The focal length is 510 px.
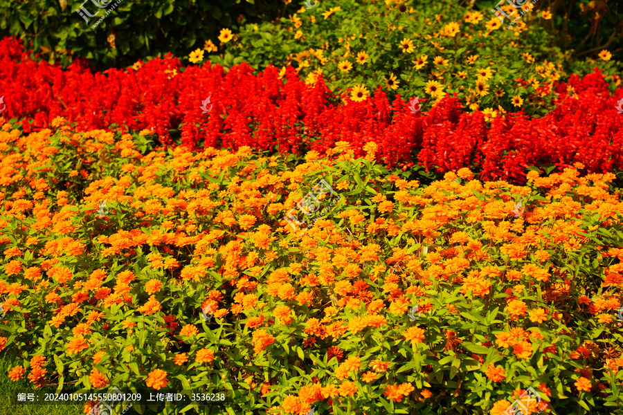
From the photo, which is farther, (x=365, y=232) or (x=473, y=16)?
(x=473, y=16)

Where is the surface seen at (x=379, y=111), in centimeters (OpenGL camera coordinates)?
(56, 78, -420)

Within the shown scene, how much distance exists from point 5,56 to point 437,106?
537cm

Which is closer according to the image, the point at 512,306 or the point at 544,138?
the point at 512,306

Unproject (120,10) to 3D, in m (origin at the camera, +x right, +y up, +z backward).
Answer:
(-2.23, 2.30, -6.00)

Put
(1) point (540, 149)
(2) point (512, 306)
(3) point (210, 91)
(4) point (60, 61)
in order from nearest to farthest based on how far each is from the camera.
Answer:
(2) point (512, 306) < (1) point (540, 149) < (3) point (210, 91) < (4) point (60, 61)

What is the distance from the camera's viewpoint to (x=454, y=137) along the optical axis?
3.82m

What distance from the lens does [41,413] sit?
2705 mm

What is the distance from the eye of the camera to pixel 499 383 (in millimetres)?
2256

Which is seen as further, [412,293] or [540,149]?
[540,149]

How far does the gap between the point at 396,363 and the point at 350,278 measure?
1.98 feet

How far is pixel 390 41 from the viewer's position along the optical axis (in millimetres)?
4781

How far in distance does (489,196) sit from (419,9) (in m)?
3.42

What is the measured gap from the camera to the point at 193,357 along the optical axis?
8.21ft

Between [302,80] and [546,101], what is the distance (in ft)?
7.60

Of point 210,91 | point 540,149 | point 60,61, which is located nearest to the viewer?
point 540,149

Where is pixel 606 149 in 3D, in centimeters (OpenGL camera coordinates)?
(216, 43, -376)

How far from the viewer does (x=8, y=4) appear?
631 cm

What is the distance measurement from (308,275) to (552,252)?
4.20 ft

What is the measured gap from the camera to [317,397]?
2221mm

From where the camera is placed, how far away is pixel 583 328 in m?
2.52

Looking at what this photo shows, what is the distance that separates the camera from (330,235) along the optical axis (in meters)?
2.91

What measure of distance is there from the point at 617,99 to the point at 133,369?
467cm
